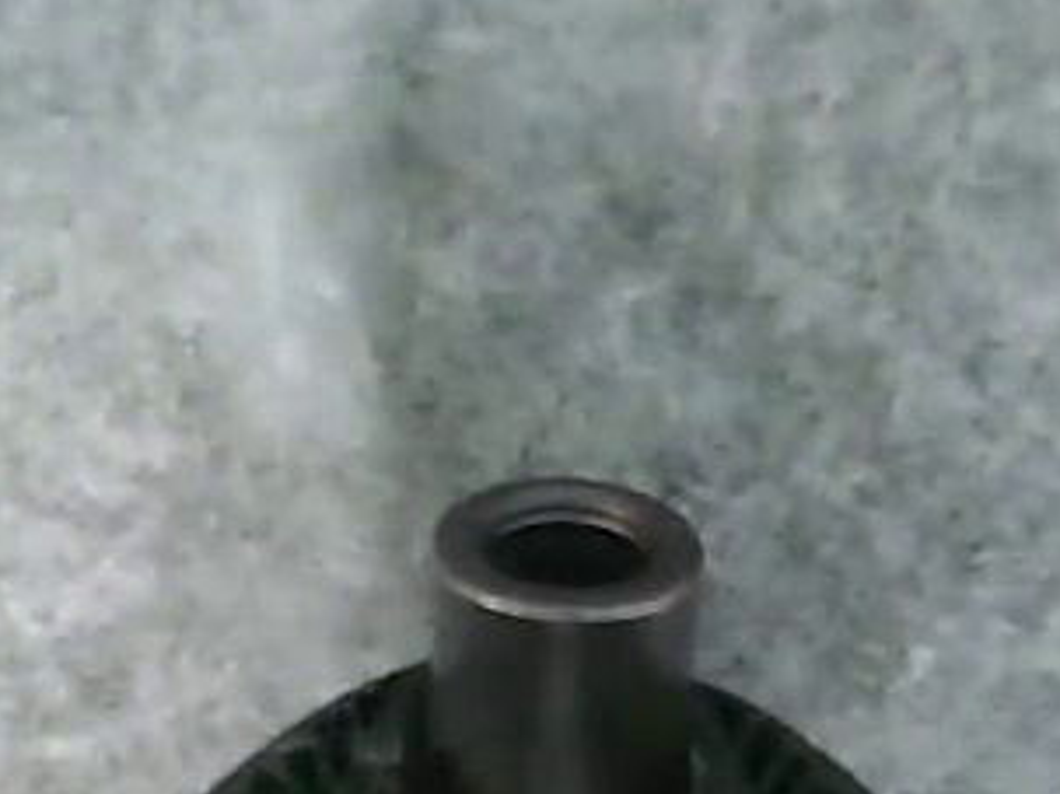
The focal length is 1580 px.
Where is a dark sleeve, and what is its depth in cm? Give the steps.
Pixel: (564, 680)
Opposite edges: (433, 737), (692, 745)
Apparent span = sqrt((692 - 433)**2 + (745 - 737)**2) = 259 px
Real span ~ 1.9 cm
Distance = focal length * real span / apparent span = 1580 * 1.9 / 259 = 11.6 cm
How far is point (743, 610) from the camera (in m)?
0.129
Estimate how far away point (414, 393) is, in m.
0.125
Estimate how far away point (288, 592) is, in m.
0.130
